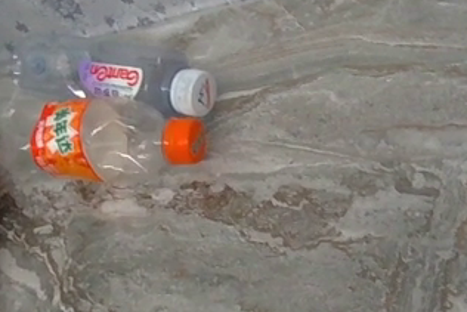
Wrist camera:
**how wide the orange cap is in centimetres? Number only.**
2.9

